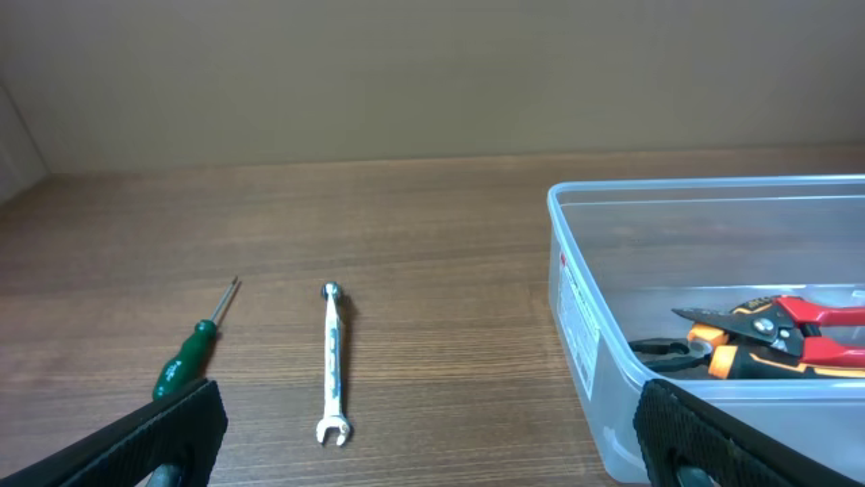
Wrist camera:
Q1. Scanning the camera image from right to left, does the pliers located at (x=761, y=340) show up earlier than the gripper?
Options: yes | no
A1. yes

Q2. In a mirrored, selfie-style preview of this shot, which way from the green-handled screwdriver located at (x=181, y=369) is the wrench located at (x=334, y=420): right or left?
Options: right | left
A2. left

Q3. Was the camera aimed too far right to have the pliers located at (x=761, y=340) centred?
Options: yes | no
A3. no

Q4. Seen from in front of a backlit sign showing this photo, does the wrench located at (x=334, y=420) appear to the left or right of the green-handled screwdriver located at (x=181, y=369)?
Options: right | left
A4. right

